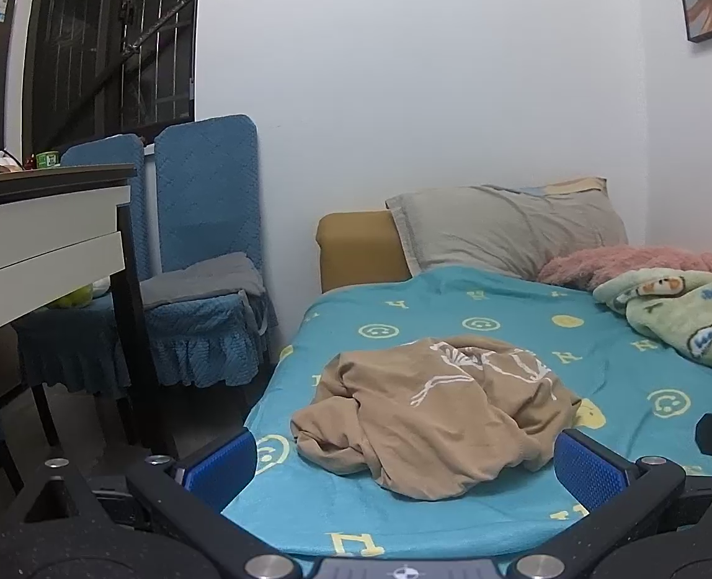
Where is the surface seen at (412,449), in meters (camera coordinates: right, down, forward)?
(0.055, 0.160, 0.443)

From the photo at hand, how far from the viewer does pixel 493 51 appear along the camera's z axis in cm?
130.0

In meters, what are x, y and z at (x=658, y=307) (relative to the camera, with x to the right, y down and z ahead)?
(0.584, 0.026, 0.761)

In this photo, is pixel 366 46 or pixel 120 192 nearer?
pixel 120 192

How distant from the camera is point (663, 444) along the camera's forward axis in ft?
1.480

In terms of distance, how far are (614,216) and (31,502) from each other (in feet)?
4.880

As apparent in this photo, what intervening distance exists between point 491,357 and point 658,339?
0.469 m

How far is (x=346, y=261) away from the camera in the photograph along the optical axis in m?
1.321

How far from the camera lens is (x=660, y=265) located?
84.8 centimetres

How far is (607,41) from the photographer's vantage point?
4.103 ft

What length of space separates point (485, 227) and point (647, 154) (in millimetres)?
727

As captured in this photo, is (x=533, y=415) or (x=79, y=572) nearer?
(x=79, y=572)

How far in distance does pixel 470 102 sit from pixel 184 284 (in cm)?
101.5

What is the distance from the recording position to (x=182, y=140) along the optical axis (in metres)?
1.396

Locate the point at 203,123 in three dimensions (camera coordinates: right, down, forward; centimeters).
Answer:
(-50.5, -54.4, 138.9)

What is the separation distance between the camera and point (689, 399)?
1.779 ft

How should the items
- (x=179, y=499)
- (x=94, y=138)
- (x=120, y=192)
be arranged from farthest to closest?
(x=94, y=138)
(x=120, y=192)
(x=179, y=499)

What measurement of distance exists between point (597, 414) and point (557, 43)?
50.59 inches

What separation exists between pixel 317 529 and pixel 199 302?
83.5 cm

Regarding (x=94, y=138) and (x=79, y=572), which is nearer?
(x=79, y=572)

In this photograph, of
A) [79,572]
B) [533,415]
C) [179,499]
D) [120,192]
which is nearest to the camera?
[79,572]

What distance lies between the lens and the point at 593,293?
37.53 inches

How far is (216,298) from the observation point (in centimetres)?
111.8
